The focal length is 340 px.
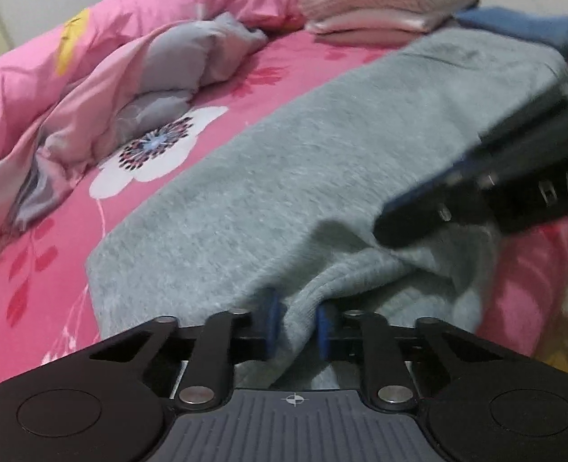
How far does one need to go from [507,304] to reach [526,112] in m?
0.10

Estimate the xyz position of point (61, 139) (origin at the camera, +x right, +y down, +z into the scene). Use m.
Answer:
(-0.364, -0.144, 0.447)

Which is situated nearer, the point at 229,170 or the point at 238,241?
the point at 238,241

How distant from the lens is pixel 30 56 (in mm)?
402

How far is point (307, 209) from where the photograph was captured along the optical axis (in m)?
0.22

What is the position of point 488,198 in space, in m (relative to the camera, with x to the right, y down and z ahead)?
(0.061, -0.009, 0.088)

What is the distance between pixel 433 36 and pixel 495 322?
0.33 m

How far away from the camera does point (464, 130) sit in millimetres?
221

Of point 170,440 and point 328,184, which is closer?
point 170,440

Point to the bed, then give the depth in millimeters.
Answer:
[26,282], 332 millimeters

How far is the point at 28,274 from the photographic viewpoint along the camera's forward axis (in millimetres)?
344

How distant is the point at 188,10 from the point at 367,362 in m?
0.76

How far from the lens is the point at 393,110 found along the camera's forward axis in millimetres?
265

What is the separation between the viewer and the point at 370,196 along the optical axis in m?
0.21

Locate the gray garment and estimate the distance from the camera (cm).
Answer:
(340, 156), 24.3 cm

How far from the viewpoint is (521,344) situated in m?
0.15

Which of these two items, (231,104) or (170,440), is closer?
(170,440)

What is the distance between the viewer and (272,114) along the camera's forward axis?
303mm

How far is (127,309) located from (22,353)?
0.16 meters
